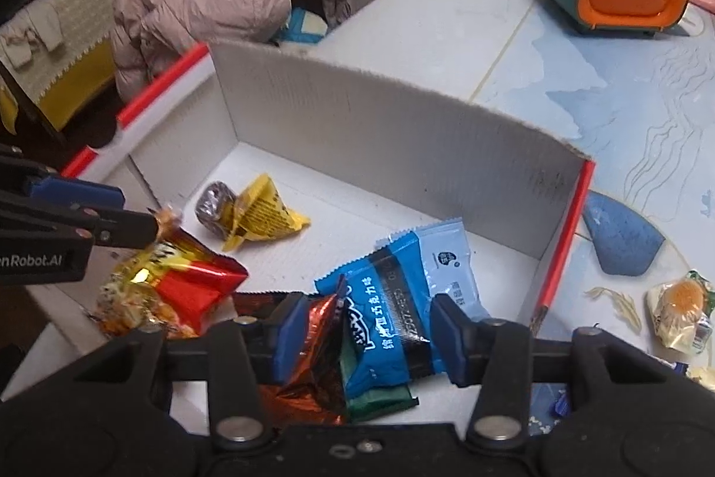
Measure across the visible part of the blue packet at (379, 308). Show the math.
Physical size ≈ 7.7 cm
Opposite edges: (365, 256), (400, 384)
Size in pixels = √((400 − 365)² + (384 − 256)²) = 133 px
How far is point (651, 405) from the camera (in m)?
0.054
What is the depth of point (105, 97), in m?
1.557
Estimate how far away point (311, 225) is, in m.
0.320
